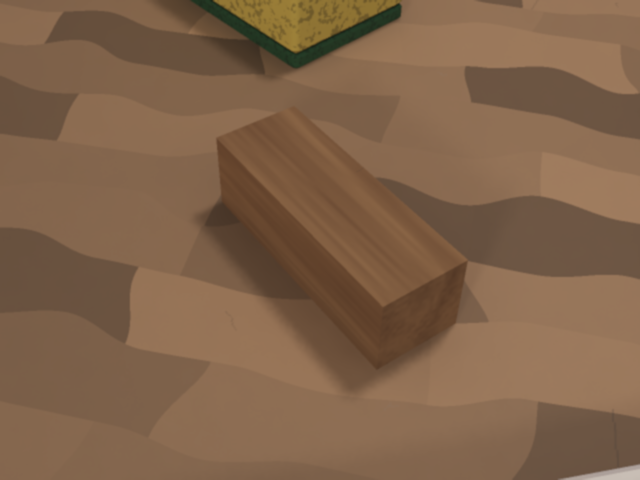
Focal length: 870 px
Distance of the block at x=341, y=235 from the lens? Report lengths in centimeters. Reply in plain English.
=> 22.3 centimeters.
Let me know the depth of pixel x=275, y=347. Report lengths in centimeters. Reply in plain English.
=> I'd say 22.9 centimeters.
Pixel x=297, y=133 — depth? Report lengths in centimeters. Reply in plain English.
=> Somewhere near 25.2 centimeters.
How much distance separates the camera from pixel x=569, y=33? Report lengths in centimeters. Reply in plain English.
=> Looks like 33.9 centimeters.
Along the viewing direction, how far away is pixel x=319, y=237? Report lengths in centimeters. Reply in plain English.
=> The camera is 22.3 centimeters from pixel x=319, y=237.
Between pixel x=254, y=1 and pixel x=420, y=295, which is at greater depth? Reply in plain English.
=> It's pixel x=254, y=1.
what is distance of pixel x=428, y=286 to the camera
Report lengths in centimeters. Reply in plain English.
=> Estimated at 21.4 centimeters.
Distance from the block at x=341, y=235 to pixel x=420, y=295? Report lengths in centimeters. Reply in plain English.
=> roughly 2.6 centimeters
